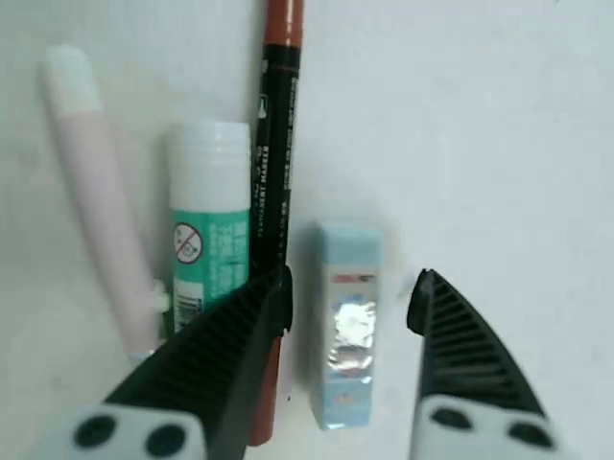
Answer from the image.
Q1. Estimate the camera's range to the red-brown marker at <273, 144>. [cm] No need to be exact.
A1. 13

Q2. How far is the red-brown marker at <273, 144> to the glue stick at <209, 231>? [cm] No need to be exact.
A2. 3

Q3. Checking: how far is the glue stick at <209, 231> from my camera right now? [cm] No need to be exact.
A3. 12

Q4. In three-dimensional space, how far apart are the little blue eraser at <347, 327> and the point at <79, 132>? [cm] No need to be exact.
A4. 10

